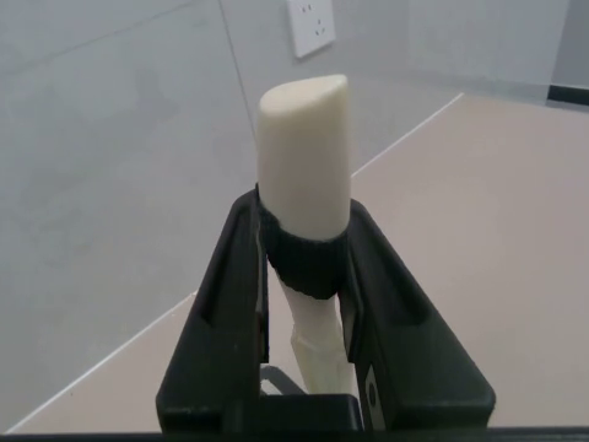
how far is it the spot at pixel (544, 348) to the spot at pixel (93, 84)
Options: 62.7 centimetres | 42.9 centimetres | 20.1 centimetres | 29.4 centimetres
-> 62.7 centimetres
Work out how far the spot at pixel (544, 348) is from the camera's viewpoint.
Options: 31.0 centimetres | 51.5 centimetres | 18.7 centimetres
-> 51.5 centimetres
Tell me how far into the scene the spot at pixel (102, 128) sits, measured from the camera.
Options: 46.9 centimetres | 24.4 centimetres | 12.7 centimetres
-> 46.9 centimetres
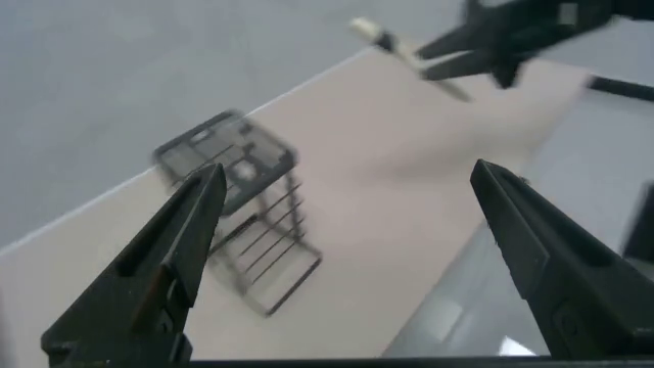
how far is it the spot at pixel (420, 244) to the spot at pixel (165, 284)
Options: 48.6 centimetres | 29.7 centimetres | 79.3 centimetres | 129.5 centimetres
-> 48.6 centimetres
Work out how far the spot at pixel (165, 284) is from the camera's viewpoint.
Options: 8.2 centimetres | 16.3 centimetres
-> 8.2 centimetres
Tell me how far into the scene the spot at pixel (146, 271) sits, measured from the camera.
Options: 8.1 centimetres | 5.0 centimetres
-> 8.1 centimetres
